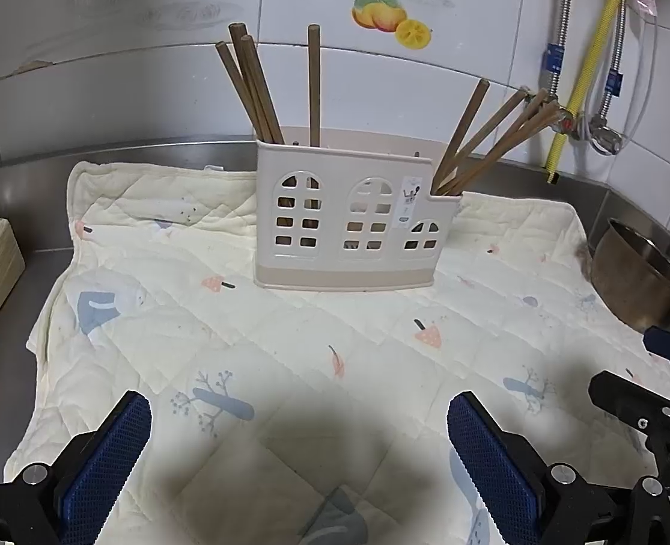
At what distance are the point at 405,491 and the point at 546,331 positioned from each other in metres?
0.257

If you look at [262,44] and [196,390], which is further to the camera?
[262,44]

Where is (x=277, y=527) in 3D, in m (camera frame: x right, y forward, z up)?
(-0.030, 0.176, -0.147)

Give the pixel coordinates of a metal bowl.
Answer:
[641,275]

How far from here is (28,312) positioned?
0.279 metres

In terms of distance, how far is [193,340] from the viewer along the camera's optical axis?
283mm

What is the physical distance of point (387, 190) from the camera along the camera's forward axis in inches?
12.24

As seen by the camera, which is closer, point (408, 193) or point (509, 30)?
point (408, 193)

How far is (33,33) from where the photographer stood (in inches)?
9.32

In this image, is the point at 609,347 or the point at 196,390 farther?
the point at 609,347

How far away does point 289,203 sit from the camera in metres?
0.308

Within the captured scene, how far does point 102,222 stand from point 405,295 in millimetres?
337

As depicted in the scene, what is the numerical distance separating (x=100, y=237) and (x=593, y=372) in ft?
1.808

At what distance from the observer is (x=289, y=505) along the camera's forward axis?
0.189m

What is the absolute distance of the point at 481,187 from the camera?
1.580 ft

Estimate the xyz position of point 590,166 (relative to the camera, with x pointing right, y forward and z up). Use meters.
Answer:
(0.474, 0.541, 0.198)

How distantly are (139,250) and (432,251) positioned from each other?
0.305 meters

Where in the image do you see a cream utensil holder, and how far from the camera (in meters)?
[347, 223], 0.324 meters

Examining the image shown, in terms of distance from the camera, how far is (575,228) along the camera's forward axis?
0.547 meters

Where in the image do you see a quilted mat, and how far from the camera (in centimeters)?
(296, 372), 27.7 centimeters
